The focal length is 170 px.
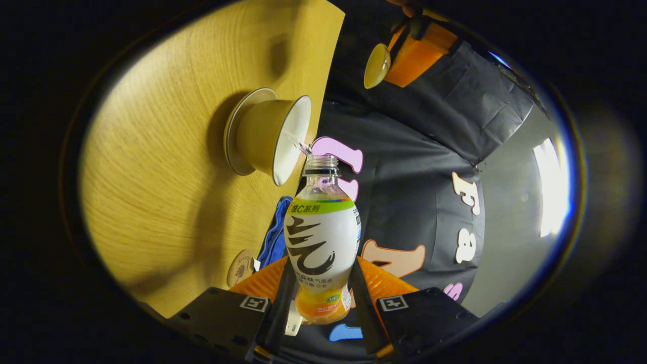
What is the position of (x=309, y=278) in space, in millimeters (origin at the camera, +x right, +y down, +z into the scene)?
(-12, 82, 107)

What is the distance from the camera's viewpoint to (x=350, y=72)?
698mm

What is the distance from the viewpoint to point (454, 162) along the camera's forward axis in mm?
798

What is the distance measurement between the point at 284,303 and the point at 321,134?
2.644ft

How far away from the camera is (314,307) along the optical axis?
0.362 feet

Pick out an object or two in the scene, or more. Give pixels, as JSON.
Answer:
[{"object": "coaster", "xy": [240, 268]}, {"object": "water bottle", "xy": [322, 238]}, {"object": "teacup", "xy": [272, 138]}]

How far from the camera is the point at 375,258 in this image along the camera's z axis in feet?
1.911

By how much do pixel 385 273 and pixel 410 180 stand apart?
727 millimetres

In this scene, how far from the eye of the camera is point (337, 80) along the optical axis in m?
0.741

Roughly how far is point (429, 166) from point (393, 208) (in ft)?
1.223

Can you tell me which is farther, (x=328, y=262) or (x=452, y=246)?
(x=452, y=246)

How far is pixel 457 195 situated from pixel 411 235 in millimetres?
446

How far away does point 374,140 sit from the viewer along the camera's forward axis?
781 mm

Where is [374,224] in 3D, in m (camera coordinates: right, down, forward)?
(0.208, 0.182, 0.642)

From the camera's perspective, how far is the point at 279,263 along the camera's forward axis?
117mm

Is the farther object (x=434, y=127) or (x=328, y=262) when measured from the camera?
(x=434, y=127)

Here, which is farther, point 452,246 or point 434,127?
point 434,127

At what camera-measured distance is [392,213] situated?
2.173 ft
